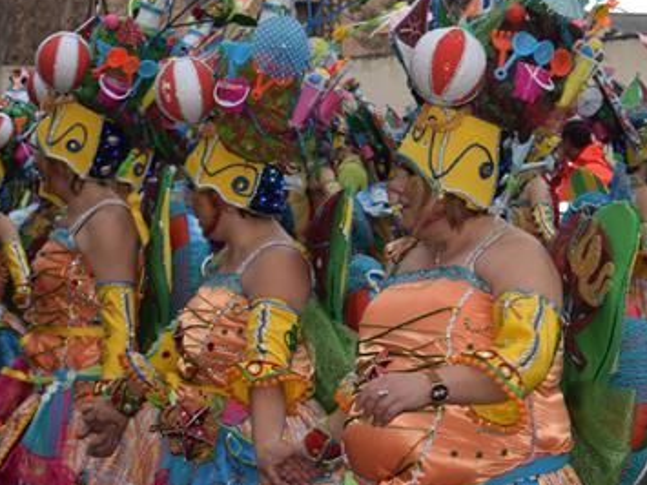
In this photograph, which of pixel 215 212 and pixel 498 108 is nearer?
pixel 498 108

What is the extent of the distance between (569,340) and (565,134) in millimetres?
1506

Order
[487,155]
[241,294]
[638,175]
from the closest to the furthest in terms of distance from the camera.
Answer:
[487,155] → [241,294] → [638,175]

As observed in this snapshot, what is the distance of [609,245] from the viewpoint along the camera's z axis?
4.78 meters

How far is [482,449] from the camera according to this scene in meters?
4.64

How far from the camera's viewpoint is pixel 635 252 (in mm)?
4818

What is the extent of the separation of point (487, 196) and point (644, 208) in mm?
7034

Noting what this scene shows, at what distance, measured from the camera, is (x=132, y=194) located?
6.77m

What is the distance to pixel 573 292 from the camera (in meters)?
4.86

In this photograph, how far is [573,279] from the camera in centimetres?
484

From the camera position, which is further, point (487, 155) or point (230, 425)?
point (230, 425)

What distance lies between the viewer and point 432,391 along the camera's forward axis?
451 centimetres

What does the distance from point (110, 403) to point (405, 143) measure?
1.80m

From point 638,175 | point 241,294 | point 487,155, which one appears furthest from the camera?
point 638,175

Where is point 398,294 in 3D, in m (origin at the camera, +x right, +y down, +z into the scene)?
(0.18, 0.12, 4.79)

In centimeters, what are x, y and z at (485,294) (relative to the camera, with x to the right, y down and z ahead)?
(38, 12, 468)

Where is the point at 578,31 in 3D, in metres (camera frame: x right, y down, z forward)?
(0.62, -0.51, 4.90)

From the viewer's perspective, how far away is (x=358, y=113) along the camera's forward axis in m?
5.86

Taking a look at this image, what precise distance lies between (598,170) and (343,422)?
123cm

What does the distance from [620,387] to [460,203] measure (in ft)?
2.03

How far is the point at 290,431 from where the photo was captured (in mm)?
5738

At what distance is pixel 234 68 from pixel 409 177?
1.07m

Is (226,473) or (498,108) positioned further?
(226,473)
